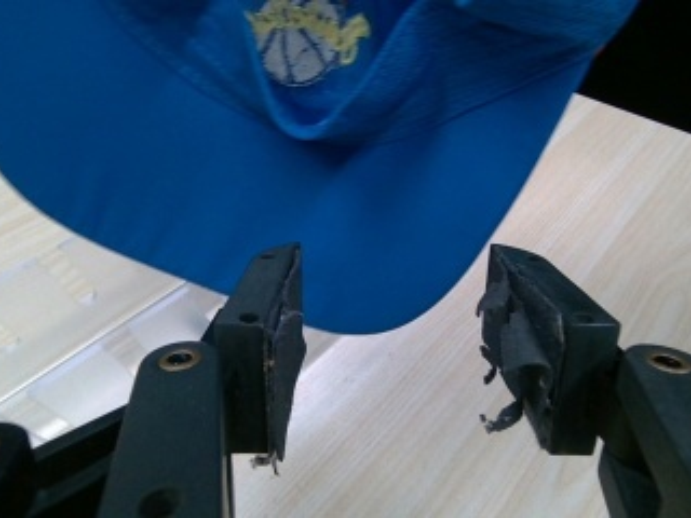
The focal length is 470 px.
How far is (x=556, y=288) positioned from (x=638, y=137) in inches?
15.15

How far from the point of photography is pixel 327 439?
0.723 feet

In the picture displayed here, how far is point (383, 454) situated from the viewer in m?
0.21

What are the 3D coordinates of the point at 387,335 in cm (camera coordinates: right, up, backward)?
(2.3, -4.2, -25.8)

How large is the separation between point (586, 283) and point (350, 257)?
18.8 cm

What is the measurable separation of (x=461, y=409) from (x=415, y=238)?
0.372 ft

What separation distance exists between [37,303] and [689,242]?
383 millimetres

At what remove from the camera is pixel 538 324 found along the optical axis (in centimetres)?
8.4

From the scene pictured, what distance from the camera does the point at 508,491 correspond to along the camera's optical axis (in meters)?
0.20

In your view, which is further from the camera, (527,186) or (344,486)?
(527,186)

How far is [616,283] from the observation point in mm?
282

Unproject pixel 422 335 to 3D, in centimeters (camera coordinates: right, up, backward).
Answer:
(4.2, -4.2, -25.8)

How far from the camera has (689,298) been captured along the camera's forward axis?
272 millimetres

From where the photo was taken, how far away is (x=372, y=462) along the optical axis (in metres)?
0.21

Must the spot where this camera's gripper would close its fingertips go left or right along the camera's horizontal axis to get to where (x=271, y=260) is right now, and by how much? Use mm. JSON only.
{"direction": "left", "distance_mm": 28}

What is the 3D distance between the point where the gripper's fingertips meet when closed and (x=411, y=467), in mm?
132

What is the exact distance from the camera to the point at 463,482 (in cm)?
20.6

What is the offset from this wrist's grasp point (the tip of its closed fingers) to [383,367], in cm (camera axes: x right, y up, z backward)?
(0.8, -4.9, -13.2)

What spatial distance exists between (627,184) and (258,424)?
0.36 metres

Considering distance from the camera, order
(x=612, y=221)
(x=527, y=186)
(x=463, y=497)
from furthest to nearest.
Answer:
1. (x=527, y=186)
2. (x=612, y=221)
3. (x=463, y=497)

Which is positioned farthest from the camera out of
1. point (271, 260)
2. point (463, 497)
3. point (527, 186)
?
point (527, 186)

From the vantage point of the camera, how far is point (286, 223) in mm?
169

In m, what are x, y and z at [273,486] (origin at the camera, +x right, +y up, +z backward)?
(-0.032, -0.100, -0.206)

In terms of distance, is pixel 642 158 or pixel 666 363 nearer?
pixel 666 363

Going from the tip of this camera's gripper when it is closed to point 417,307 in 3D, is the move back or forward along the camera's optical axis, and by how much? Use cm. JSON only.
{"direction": "forward", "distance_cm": 4.6}

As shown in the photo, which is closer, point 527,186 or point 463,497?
point 463,497

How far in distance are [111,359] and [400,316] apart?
0.374 ft
